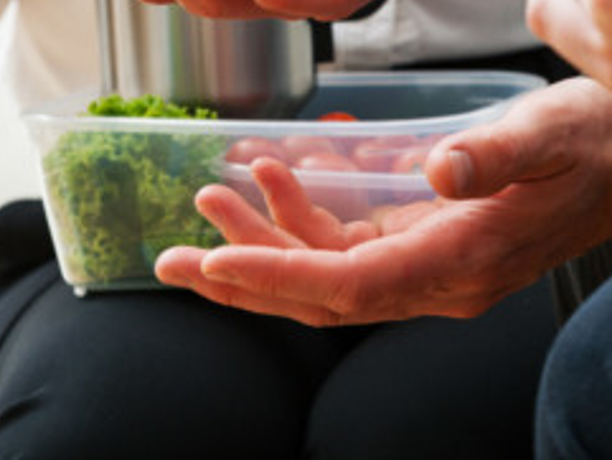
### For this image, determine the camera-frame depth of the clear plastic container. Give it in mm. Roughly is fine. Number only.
1037

